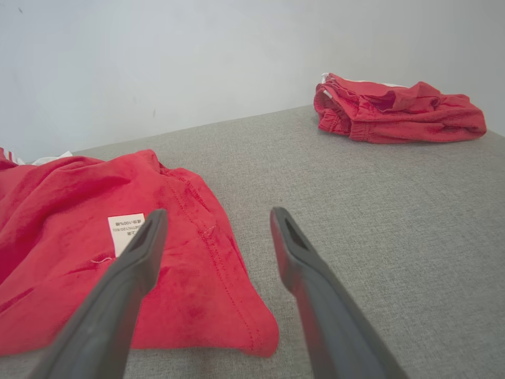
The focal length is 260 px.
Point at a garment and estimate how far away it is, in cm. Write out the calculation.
Location: (381, 113)
Edge pixels: (397, 142), (402, 87)
Size in pixels = sqrt((402 - 397)**2 + (142 - 87)**2) = 55 px
Actual size ~ 5.6 cm
Distance from the camera = focal length * actual size / size in pixels = 260 * 5.6 / 55 = 26.5 cm
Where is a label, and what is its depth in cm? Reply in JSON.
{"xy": [125, 224], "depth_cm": 19.1}
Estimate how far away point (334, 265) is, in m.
0.178
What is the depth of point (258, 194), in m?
0.244
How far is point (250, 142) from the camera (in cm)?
33.8
